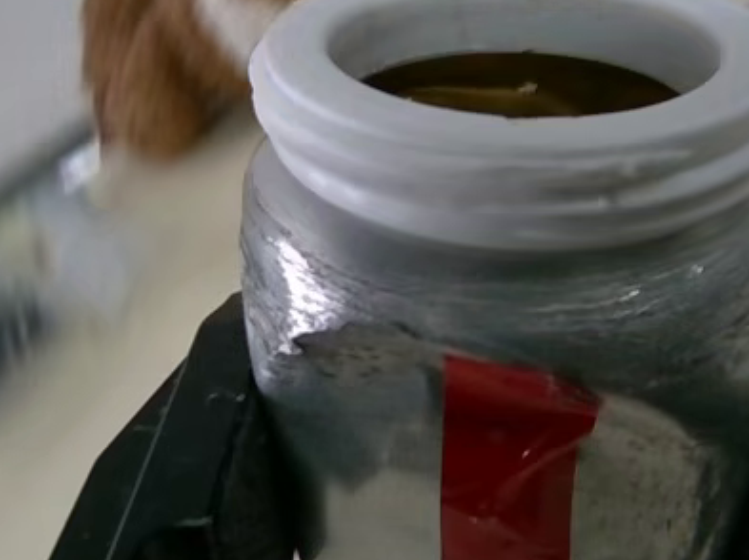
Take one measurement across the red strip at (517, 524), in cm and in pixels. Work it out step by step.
Physical size ≈ 1.1 cm
Edges: (440, 523), (570, 525)
Size in the image = √((570 - 440)² + (525 - 523)²) = 130 px
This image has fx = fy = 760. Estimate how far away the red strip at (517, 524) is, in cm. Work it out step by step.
Depth = focal length × physical size / size in the image = 760 × 1.1 / 130 = 6.4 cm
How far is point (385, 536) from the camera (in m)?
0.066
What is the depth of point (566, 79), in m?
0.073
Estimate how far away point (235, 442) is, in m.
0.063
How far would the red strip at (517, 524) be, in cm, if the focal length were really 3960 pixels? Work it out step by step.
Depth = focal length × physical size / size in the image = 3960 × 1.1 / 130 = 33.5 cm
